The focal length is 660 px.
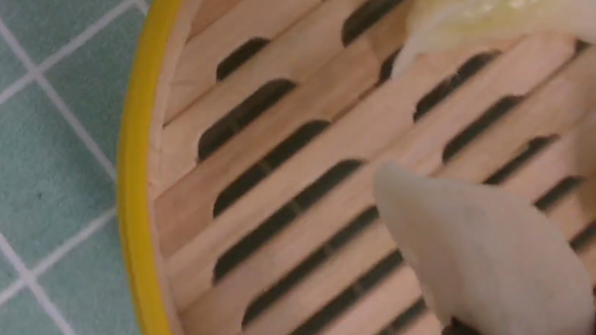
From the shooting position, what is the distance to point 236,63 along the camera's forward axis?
0.647ft

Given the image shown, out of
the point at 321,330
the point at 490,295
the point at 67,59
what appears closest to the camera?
the point at 490,295

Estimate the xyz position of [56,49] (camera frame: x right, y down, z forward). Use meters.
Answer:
(-0.080, -0.039, 0.221)

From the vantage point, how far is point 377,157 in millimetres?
200

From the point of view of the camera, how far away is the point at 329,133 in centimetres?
19.9

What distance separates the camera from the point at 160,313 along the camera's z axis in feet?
0.500

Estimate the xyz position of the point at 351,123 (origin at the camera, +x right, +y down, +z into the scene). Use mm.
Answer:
(16, -13, 200)

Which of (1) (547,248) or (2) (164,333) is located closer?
(1) (547,248)

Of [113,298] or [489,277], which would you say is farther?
[113,298]

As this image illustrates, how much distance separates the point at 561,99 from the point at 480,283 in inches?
4.51

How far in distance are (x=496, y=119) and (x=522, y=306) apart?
10.8 centimetres

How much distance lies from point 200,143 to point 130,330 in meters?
0.069

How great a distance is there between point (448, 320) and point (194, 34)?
0.112 m

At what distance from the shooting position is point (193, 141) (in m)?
0.190

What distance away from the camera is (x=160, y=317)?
0.152 m

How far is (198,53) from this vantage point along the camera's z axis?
190 mm

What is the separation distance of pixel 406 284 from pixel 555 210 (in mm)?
51

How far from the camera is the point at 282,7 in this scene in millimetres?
198

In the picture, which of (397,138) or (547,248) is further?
(397,138)

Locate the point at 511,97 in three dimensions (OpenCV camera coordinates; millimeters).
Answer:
(65, -21, 207)

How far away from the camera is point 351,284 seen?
0.196 m

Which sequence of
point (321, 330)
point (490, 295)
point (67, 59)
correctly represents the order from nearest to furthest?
1. point (490, 295)
2. point (321, 330)
3. point (67, 59)

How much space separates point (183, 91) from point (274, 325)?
73 mm
